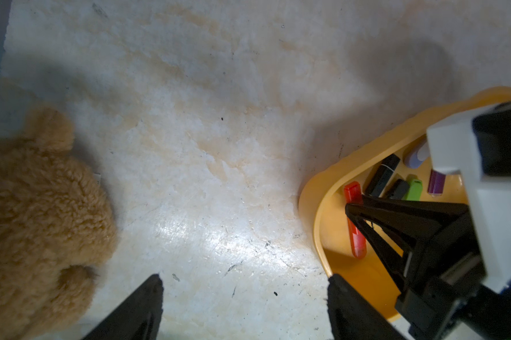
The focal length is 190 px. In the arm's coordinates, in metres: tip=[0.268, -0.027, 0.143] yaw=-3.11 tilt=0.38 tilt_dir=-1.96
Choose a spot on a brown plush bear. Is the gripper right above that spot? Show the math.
Brown plush bear: at (48, 232)
Spot straight below the gripper: (231, 205)
Offset right in the picture ≈ -0.136 m
Offset up in the picture ≈ 0.005 m (as if seen from straight overhead; perspective puts the point's pixel below the landing spot)
Picture right, in the arm's axes = (cos(yaw), sin(yaw)) = (cos(-3.11), sin(-3.11)) = (-1.000, -0.032)
Picture up, in the arm's axes = (-sin(yaw), cos(yaw)) = (0.032, -1.000)
Move = offset right × picture right + offset up × picture up = -0.136 × (-1.000, -0.032) + 0.005 × (0.032, -1.000) = (0.136, -0.001) m
Goal = tip + move = (0.268, -0.027) + (0.136, -0.001) = (0.404, -0.028) m
Distance to move = √(0.136² + (-0.001)²) = 0.136 m
Lined up (within 0.02 m)? 0.136 ≥ 0.02, so no
